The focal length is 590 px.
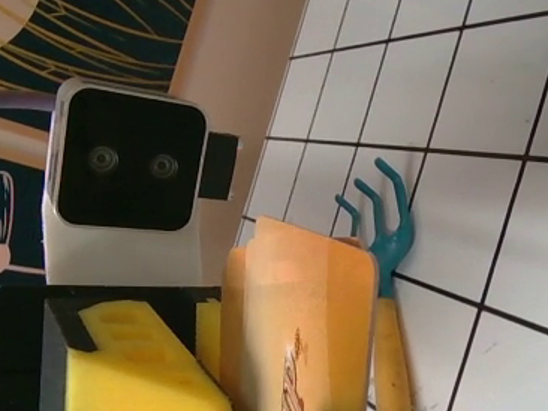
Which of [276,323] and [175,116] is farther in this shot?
[175,116]

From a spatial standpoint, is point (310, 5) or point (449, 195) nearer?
point (449, 195)

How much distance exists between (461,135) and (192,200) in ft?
0.947

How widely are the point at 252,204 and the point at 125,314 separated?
1.863 ft

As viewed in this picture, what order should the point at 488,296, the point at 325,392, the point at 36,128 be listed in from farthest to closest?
the point at 36,128, the point at 488,296, the point at 325,392

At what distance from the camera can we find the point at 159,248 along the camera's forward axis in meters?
0.194

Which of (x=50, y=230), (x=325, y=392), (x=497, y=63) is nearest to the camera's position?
(x=325, y=392)

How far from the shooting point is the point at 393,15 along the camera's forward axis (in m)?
0.554

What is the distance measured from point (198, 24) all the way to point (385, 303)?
1.557ft

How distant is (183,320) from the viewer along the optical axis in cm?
17.7

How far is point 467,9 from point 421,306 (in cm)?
23.6

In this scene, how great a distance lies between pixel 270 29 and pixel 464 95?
412 mm

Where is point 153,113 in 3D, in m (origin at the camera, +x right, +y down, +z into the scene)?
(-0.036, -0.028, 0.185)

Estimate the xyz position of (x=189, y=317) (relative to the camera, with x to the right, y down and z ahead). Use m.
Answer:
(-0.025, 0.033, 0.176)

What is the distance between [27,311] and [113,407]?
68 millimetres

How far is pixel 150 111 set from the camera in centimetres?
18.5

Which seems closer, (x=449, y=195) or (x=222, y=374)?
(x=222, y=374)

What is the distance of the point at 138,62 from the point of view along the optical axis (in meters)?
0.736

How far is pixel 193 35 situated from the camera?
757mm

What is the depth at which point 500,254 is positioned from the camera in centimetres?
36.7

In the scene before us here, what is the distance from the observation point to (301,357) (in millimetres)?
98

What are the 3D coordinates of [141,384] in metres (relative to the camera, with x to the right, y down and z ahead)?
(-0.026, 0.035, 0.116)

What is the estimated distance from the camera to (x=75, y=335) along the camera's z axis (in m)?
0.130
